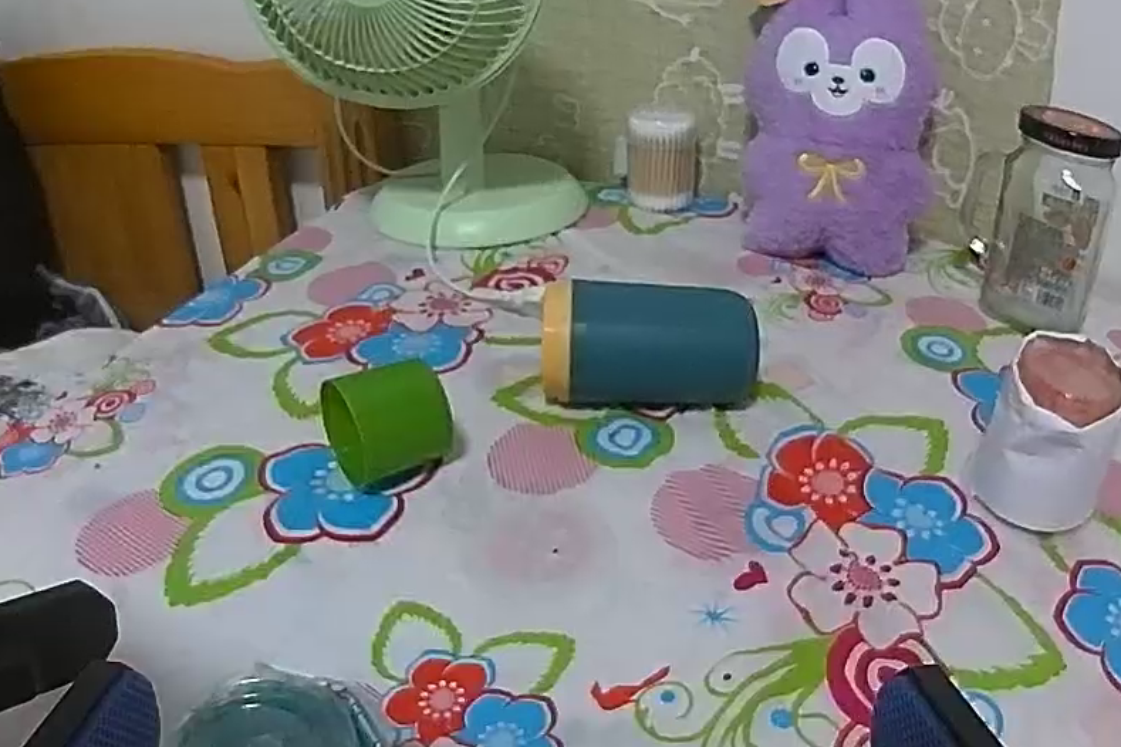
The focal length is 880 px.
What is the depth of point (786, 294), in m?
0.557
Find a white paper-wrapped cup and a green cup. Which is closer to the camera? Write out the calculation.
White paper-wrapped cup: pixel (1035, 470), depth ~ 33.9 cm
Green cup: pixel (388, 419), depth ~ 38.6 cm
Depths: 33.9 < 38.6
Answer: white paper-wrapped cup
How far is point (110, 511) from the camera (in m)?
0.398
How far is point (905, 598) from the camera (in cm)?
33.2
